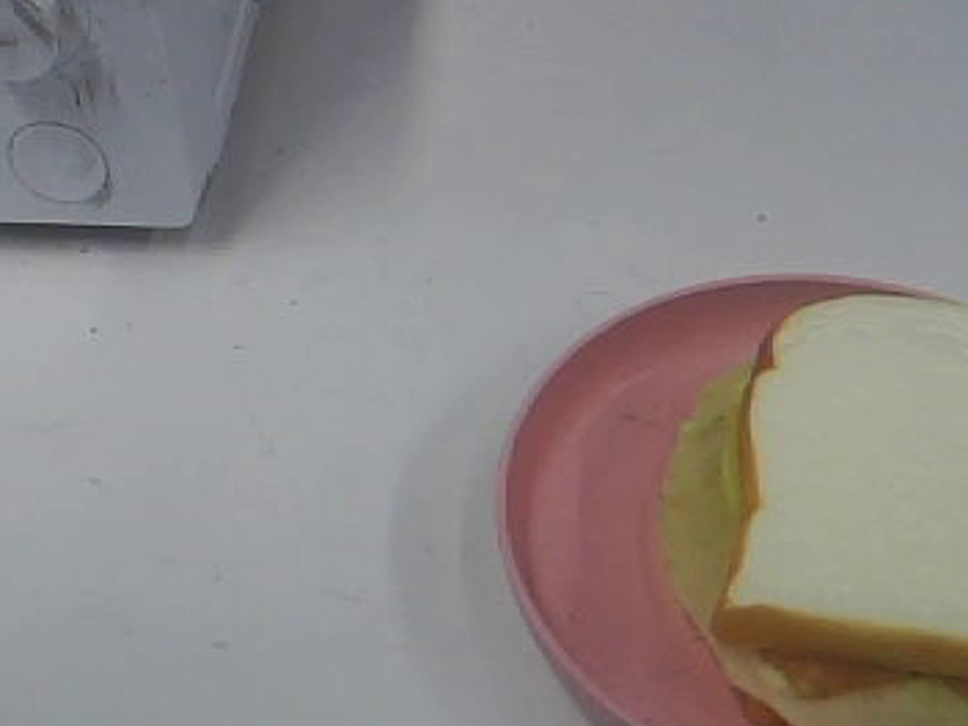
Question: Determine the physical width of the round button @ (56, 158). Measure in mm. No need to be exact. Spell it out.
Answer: Thirty-five millimetres.

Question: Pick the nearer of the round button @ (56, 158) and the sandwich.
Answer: The sandwich.

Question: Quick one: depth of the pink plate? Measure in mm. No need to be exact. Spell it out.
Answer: Four hundred fifty-seven millimetres.

